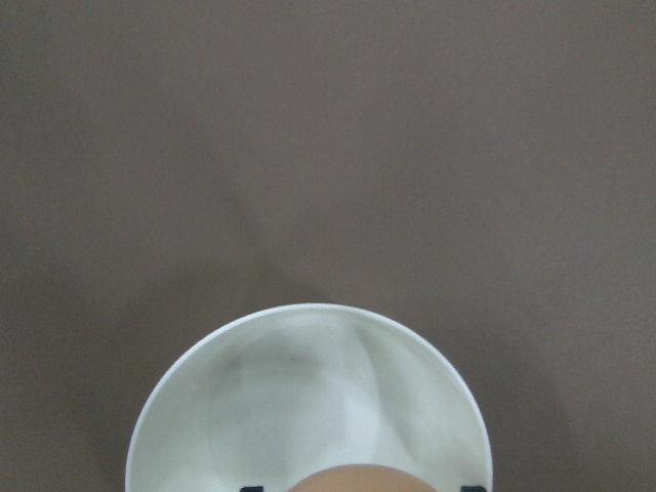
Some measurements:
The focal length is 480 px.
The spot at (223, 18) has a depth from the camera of 198 mm.
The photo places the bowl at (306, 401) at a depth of 206 mm.
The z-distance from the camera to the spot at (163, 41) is 197 mm.
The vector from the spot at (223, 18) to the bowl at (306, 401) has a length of 165 mm.
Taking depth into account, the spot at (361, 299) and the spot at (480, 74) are 111 mm apart.
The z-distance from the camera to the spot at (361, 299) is 208 mm.
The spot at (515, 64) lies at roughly 207 mm from the camera.
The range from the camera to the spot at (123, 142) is 199 mm.
